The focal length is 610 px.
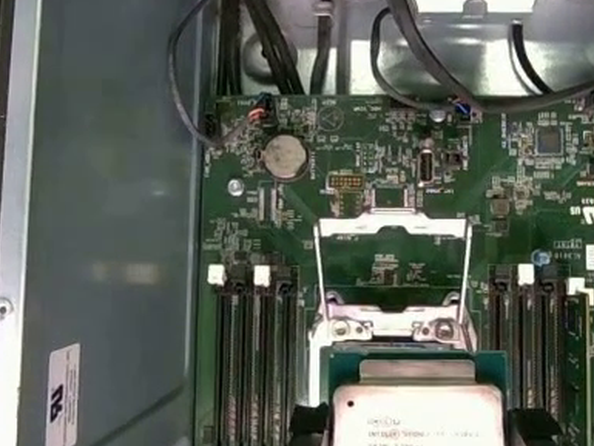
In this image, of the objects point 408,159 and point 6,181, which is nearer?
point 6,181

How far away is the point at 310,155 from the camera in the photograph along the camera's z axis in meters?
0.29

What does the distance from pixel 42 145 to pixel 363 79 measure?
0.586 feet

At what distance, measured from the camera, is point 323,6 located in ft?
0.99

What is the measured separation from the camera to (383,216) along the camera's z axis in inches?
11.05

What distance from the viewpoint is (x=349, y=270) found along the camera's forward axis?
0.28 m

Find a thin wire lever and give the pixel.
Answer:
(321,272)

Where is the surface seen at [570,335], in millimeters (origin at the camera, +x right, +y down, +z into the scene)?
(119, 49, 256)

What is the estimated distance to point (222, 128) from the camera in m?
0.29

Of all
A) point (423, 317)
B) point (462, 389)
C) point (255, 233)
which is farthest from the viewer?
point (255, 233)

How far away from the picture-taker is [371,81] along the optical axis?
296 mm

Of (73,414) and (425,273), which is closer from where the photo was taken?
(73,414)

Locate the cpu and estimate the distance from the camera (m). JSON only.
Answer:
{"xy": [414, 437], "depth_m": 0.147}

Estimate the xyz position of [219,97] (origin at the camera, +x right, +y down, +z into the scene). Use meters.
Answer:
(-0.036, -0.060, 0.296)

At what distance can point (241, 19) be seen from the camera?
0.31 m

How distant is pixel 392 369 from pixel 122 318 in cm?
10.9

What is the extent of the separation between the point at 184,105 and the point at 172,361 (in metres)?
0.11

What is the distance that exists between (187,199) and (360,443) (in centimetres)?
16.2

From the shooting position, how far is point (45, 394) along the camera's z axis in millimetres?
178
